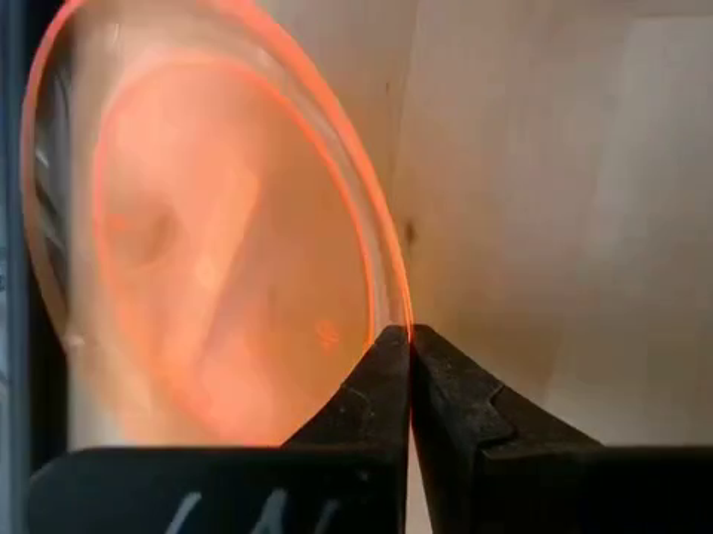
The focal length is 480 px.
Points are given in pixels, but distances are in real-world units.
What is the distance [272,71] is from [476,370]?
0.337 feet

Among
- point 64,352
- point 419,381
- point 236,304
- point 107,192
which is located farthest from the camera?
point 64,352

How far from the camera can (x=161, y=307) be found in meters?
0.172

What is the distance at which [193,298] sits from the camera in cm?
16.3

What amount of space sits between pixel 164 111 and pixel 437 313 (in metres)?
0.112

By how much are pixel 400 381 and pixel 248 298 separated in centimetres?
8.4

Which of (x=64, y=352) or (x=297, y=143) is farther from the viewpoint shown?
(x=64, y=352)

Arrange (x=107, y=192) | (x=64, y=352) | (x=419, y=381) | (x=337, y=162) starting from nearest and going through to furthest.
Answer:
(x=419, y=381) < (x=337, y=162) < (x=107, y=192) < (x=64, y=352)

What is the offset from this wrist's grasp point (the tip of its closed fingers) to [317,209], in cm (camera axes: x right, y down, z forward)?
(-2.3, -3.6, 2.5)

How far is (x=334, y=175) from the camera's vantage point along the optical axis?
0.429ft

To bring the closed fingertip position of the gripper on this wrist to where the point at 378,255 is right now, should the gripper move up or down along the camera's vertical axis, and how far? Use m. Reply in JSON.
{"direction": "up", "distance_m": 0.023}

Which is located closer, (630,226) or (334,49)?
(630,226)

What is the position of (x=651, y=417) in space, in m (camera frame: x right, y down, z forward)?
(0.060, 0.031, 0.095)

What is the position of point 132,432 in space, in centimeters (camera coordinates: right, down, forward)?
(-8.7, 6.5, 18.8)

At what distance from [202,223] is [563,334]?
112 millimetres

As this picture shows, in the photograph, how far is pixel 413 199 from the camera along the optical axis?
0.395 feet

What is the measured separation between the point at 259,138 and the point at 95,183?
0.083 meters

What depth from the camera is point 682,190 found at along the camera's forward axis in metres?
0.089

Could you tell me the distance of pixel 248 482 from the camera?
1.40 inches

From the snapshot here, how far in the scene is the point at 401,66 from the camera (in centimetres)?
12.0

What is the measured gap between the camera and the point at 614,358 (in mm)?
98

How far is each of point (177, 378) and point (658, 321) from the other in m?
0.147

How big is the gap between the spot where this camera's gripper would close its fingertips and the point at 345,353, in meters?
0.029

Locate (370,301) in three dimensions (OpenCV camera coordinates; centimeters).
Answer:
(0.4, 0.9, 12.8)

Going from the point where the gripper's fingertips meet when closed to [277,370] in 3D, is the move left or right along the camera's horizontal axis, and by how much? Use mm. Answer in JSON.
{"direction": "left", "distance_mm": 36}

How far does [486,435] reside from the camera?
61mm

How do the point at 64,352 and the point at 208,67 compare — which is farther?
the point at 64,352
